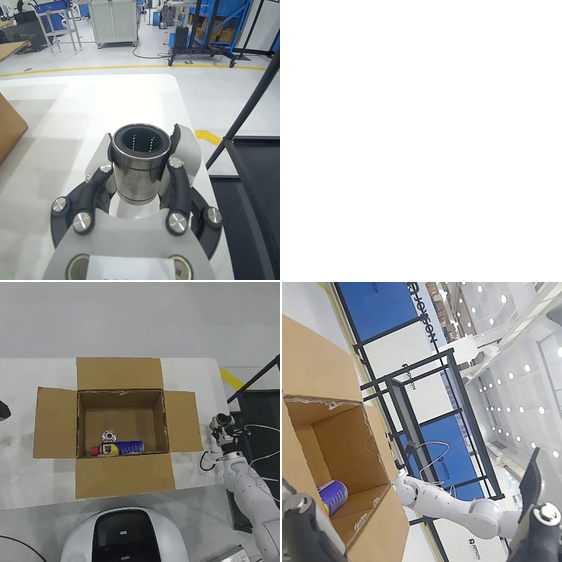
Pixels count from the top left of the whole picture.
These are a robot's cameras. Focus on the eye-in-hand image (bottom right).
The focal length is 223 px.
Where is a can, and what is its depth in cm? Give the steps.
Location: (334, 494)
Opposite edges: (328, 481), (340, 507)
Size in the image = √((340 − 328)² + (507 − 481)²) = 29 px
True size ≈ 6.2 cm
Depth = focal length × true size / size in the image = 223 × 6.2 / 29 = 47.7 cm
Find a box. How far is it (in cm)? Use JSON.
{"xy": [336, 452], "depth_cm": 59.1}
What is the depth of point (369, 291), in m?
3.060
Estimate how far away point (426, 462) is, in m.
1.358
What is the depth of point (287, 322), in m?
0.316
